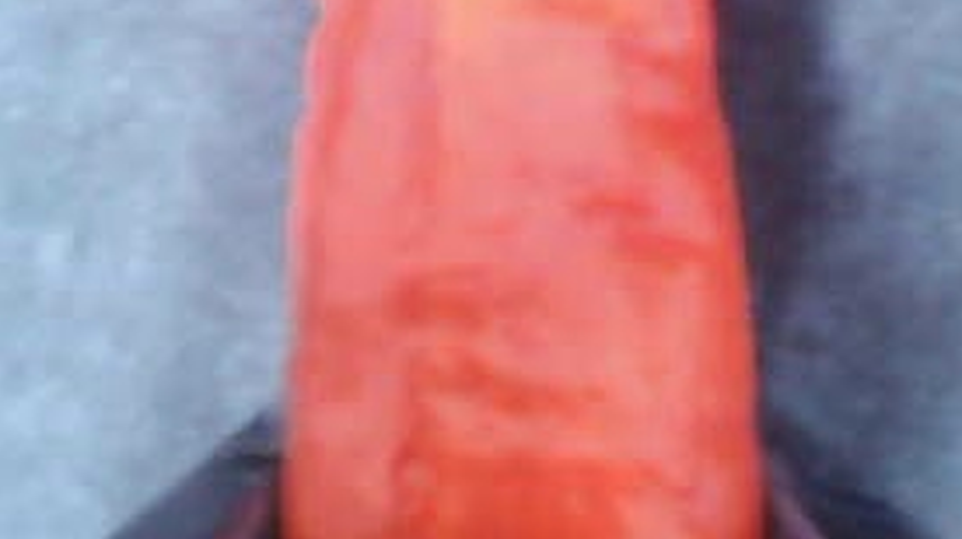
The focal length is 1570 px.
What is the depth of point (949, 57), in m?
0.14
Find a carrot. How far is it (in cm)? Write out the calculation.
Pixel: (515, 218)
Edges: (295, 150), (729, 150)
Apparent span = 729 - 295 = 434 px
True span ≈ 3.1 cm
Distance from the camera = focal length × true span / apparent span = 1570 × 3.1 / 434 = 11.2 cm
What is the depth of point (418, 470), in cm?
9.9
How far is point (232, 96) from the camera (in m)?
0.15
